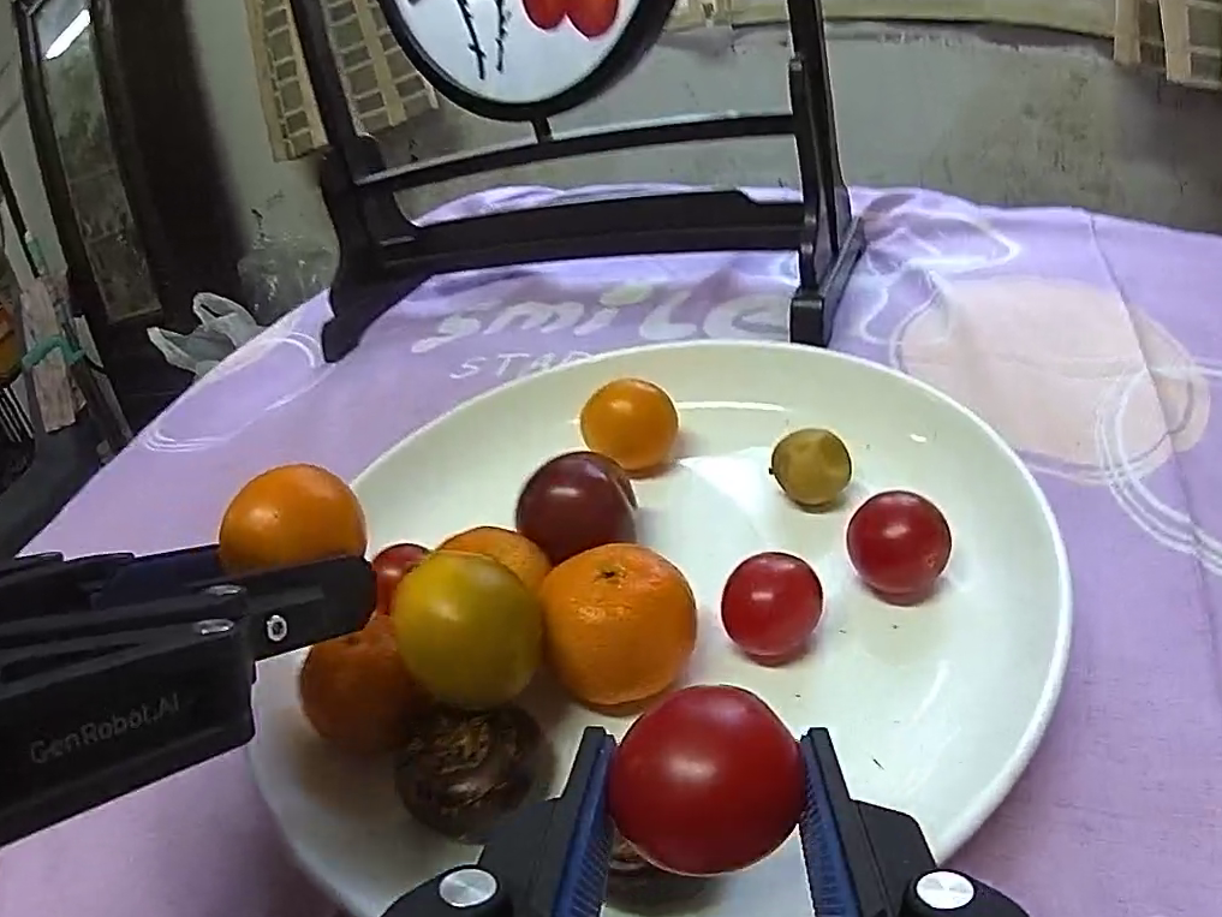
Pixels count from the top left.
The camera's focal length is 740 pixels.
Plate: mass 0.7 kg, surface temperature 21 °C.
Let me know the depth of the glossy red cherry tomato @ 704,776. 4.1 in, roughly.
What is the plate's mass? The plate's mass is 0.7 kg.
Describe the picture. Robot grippers hold small round fruits over a white plate of assorted fruit on a purple cloth, with a dark-framed stand behind it.
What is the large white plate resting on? The plate is resting on a purple tablecloth.
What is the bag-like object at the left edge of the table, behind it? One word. Bag
